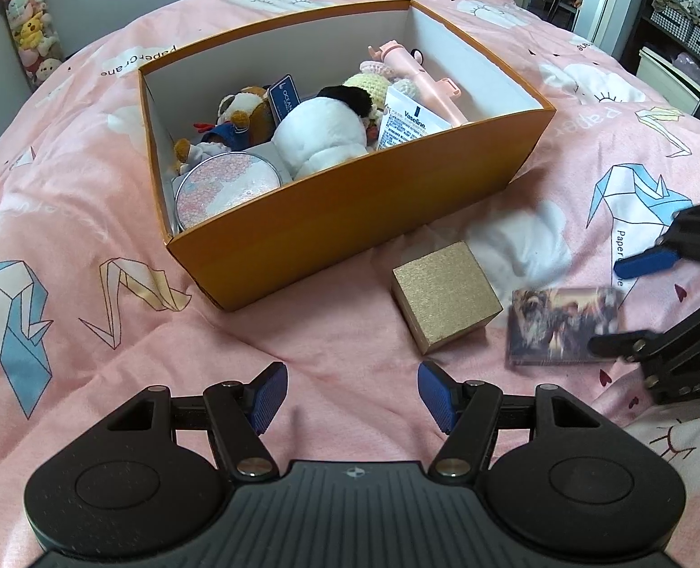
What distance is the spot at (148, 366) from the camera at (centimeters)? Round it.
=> 19 centimeters
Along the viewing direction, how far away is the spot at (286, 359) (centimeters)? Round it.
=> 23 centimeters
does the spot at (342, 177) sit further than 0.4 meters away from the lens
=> nope
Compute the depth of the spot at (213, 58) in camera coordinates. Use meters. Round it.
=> 0.24 meters
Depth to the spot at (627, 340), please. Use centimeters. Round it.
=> 14 centimeters
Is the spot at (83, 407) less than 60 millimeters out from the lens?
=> nope
